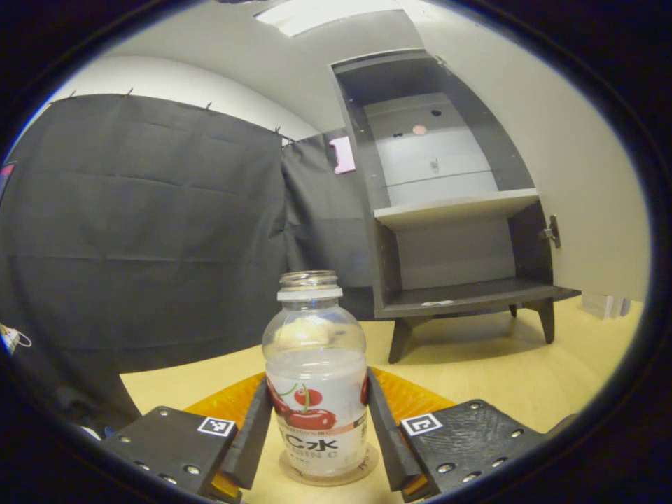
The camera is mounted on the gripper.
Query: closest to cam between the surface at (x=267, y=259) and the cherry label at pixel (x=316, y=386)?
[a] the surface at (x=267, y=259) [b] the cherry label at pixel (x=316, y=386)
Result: b
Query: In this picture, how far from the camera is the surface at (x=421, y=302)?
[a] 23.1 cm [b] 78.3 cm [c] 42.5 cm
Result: c
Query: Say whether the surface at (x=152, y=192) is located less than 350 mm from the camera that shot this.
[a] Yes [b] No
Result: b
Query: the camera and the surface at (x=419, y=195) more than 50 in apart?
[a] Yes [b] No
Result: b
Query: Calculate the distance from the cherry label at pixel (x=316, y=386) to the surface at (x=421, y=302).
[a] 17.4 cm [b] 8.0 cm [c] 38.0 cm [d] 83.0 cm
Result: c
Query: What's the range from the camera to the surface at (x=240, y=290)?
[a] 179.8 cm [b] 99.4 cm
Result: b
